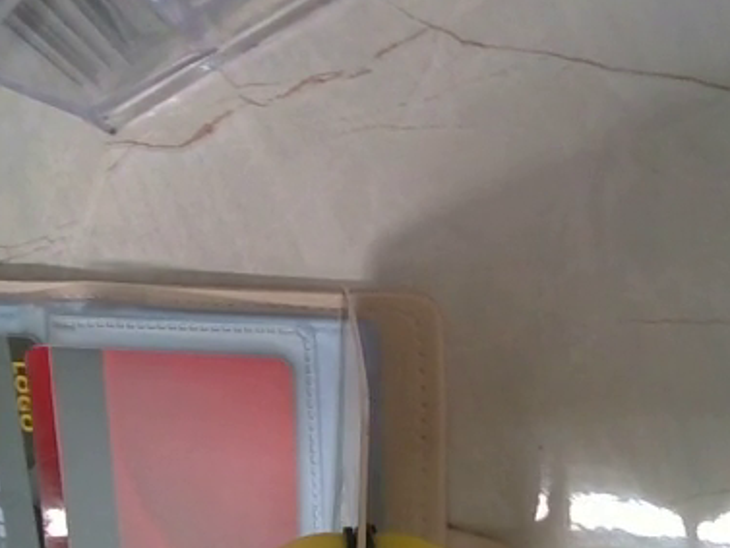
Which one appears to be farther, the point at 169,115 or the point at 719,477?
the point at 169,115

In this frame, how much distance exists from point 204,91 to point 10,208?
57 millimetres

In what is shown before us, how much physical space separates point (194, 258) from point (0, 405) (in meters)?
0.057

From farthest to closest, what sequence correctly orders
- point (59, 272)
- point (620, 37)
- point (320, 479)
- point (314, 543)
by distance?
point (59, 272)
point (320, 479)
point (620, 37)
point (314, 543)

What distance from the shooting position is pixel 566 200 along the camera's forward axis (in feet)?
0.382

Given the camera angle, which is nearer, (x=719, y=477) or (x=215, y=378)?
(x=719, y=477)

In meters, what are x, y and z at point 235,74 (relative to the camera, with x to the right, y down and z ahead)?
(-0.023, -0.035, 0.136)

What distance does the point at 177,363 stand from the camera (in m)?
0.143

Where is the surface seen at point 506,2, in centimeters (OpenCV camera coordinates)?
(2.1, -4.1, 11.5)

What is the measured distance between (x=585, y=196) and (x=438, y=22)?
35 mm

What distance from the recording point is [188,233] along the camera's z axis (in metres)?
0.145

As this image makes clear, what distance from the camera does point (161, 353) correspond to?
0.145 m

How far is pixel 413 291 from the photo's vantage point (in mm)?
129

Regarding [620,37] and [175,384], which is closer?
[620,37]

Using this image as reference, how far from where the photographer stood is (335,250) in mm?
133

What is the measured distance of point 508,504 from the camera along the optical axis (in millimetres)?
128

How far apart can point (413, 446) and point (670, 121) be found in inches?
2.60

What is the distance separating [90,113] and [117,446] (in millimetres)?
66

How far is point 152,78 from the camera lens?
143 mm

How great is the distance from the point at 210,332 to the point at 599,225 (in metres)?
0.074

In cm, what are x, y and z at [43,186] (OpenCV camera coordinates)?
(-6.7, -1.8, 15.8)

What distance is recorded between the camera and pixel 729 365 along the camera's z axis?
0.111 metres

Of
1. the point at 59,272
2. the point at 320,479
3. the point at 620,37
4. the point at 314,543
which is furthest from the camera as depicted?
the point at 59,272
